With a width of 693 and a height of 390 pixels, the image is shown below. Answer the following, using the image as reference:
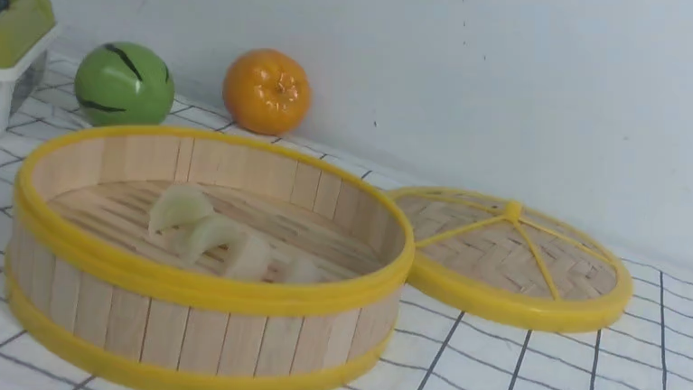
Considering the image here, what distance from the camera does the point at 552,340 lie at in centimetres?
54.9

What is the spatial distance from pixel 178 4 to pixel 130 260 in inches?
17.69

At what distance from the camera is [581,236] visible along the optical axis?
667 millimetres

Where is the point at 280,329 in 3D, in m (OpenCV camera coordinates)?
(-0.032, 0.065, 0.398)

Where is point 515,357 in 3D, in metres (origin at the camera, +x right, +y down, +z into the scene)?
(0.109, 0.105, 0.517)

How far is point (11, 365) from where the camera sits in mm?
408

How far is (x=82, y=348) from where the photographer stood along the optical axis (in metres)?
0.412

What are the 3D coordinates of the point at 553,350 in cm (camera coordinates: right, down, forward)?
(13.9, 10.5, 53.5)

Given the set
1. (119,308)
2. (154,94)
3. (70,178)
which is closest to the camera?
(119,308)

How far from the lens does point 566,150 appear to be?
0.705 metres

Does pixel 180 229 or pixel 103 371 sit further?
pixel 180 229

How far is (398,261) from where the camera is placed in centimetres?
45.4

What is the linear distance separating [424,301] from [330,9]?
30.6 centimetres

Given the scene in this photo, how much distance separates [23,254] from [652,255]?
517 millimetres

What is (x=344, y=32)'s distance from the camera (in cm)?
74.1

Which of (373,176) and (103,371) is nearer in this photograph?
(103,371)

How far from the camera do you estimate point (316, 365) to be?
41.9 cm

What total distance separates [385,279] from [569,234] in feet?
0.925

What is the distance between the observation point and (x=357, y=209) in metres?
0.542

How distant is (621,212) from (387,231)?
283 mm

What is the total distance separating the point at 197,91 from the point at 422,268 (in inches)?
13.61

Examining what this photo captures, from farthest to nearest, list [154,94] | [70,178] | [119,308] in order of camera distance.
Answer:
[154,94], [70,178], [119,308]

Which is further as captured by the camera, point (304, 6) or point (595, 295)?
point (304, 6)
